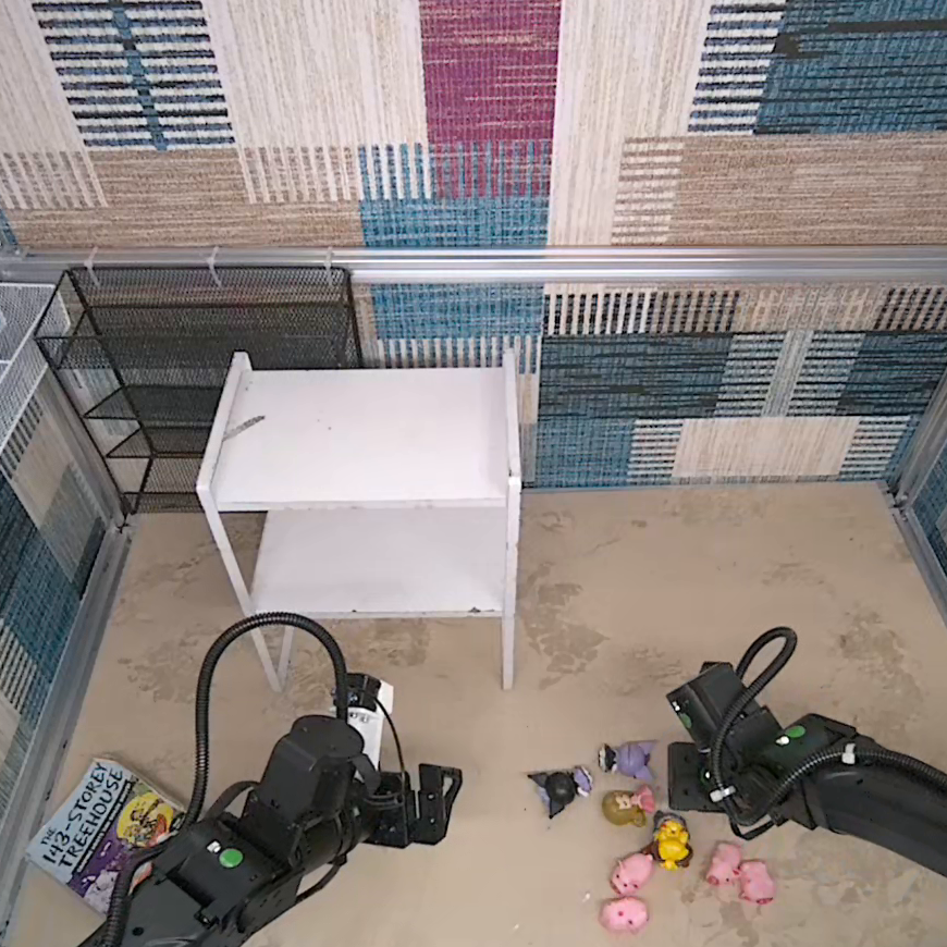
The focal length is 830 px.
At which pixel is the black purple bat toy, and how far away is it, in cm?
(557, 787), 91.7 cm
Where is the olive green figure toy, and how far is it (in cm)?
(619, 806), 89.4 cm
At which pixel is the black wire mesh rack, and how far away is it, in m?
(144, 366), 1.097 m
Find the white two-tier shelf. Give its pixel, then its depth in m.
(422, 499), 0.765 m
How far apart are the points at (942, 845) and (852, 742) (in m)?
0.104
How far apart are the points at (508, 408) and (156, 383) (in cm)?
56.7
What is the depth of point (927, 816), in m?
0.533
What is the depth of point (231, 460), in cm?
81.2
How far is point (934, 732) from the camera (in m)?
0.986
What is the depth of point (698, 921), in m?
0.850
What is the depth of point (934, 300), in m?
1.043
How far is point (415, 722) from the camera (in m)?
1.043
